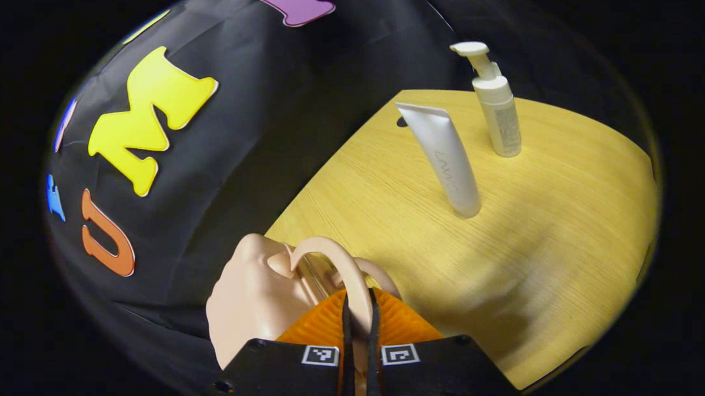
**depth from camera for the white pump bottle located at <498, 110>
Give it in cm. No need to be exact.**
Around 16 cm.

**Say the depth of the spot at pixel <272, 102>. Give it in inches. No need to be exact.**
Around 15 in.

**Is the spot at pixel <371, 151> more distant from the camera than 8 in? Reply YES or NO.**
YES.

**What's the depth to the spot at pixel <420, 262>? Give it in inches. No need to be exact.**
Around 9 in.

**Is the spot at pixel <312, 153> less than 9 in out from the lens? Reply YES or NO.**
NO.

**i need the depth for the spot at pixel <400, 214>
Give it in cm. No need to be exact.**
Around 28 cm.

